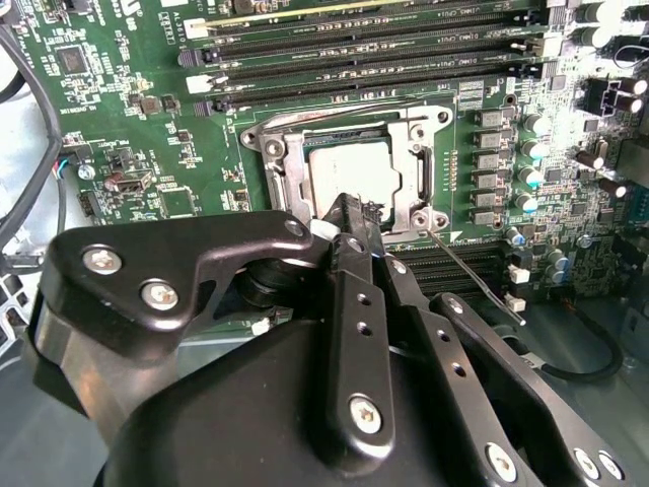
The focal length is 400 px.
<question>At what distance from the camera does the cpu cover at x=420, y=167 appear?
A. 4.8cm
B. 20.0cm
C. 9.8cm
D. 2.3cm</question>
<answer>B. 20.0cm</answer>
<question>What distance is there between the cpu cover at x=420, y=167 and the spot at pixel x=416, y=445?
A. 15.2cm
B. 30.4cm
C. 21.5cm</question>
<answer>A. 15.2cm</answer>
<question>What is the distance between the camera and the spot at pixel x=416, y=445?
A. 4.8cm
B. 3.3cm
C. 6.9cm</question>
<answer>C. 6.9cm</answer>
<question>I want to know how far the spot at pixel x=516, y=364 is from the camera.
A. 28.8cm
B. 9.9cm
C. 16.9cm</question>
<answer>B. 9.9cm</answer>
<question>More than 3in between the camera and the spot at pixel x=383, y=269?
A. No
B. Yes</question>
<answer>B. Yes</answer>
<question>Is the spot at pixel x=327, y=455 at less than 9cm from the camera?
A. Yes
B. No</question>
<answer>A. Yes</answer>
